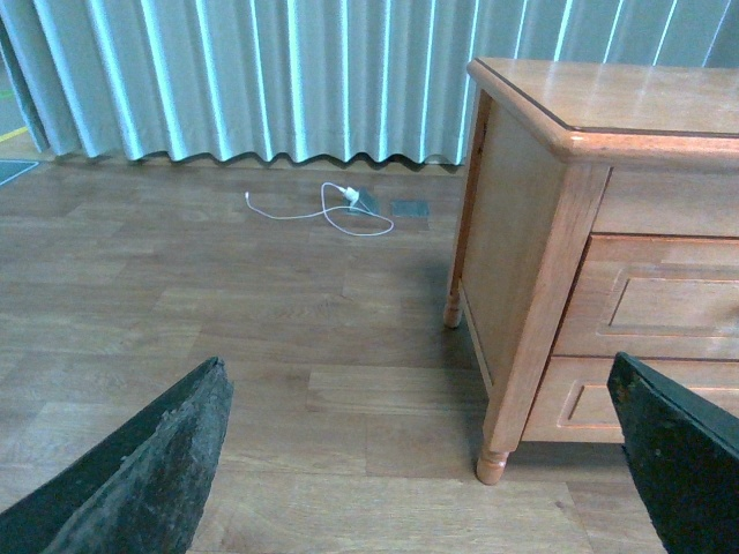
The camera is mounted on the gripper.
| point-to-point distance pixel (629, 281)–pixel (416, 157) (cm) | 132.1 |
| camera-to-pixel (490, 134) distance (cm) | 66.2 |
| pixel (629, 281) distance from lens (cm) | 44.7 |
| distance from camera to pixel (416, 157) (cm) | 168.3 |
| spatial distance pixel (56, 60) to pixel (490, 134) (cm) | 149.2 |
